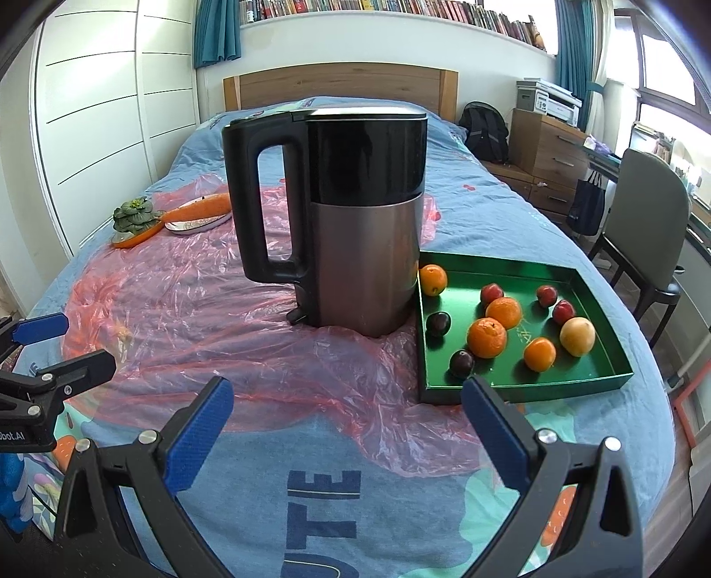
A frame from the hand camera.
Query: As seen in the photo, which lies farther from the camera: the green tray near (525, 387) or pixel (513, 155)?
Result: pixel (513, 155)
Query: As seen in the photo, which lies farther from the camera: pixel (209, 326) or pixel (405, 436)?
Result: pixel (209, 326)
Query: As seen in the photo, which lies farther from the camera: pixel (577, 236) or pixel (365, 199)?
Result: pixel (577, 236)
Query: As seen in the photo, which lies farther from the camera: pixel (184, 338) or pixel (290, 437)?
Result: pixel (184, 338)
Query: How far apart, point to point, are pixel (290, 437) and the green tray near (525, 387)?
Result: 8.7 inches
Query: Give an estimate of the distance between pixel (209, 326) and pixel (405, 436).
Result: 10.1 inches
